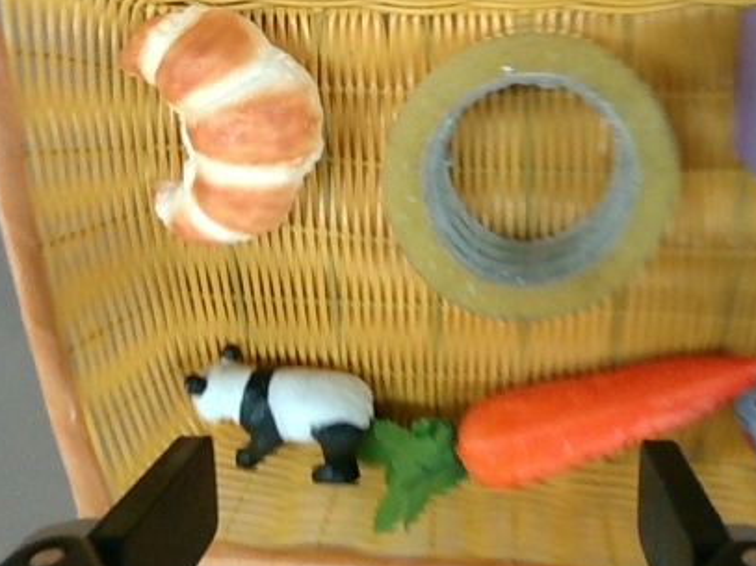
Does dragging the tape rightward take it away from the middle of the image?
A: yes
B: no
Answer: A: yes
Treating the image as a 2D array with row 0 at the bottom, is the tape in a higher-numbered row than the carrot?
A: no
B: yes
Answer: B: yes
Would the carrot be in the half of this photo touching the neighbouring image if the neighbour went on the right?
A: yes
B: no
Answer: A: yes
